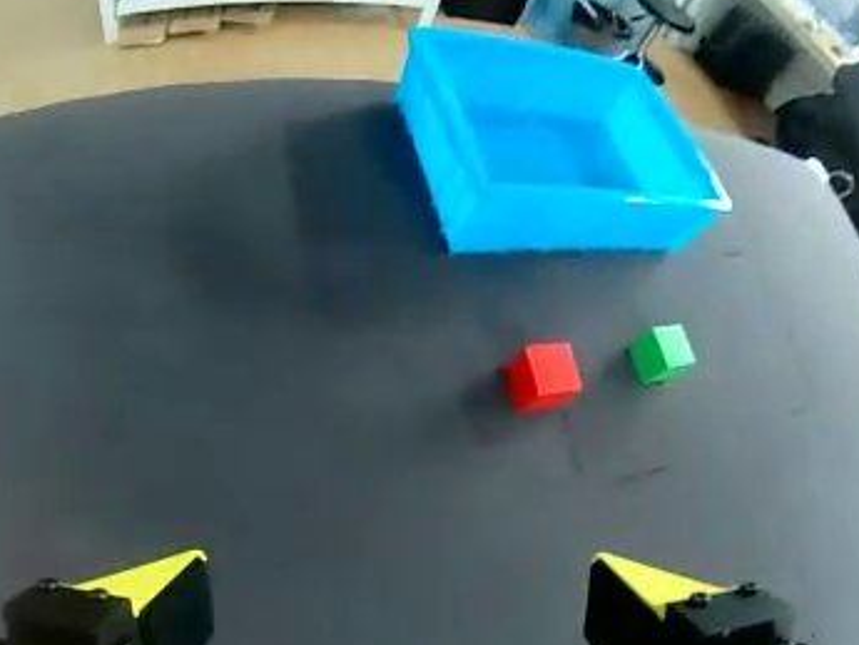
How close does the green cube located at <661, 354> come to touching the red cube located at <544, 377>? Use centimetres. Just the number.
6.7
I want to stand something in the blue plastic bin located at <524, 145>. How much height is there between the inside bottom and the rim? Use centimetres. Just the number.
6.7
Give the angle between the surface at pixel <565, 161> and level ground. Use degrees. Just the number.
2
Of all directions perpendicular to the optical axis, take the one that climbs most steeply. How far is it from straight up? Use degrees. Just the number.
58
